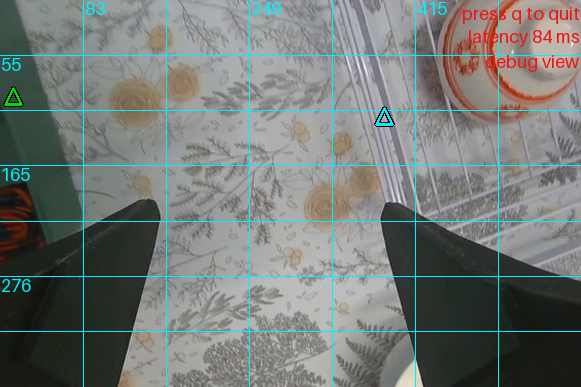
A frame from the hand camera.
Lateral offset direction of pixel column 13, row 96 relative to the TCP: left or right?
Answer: Left
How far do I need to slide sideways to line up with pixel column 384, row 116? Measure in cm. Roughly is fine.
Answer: 10cm right
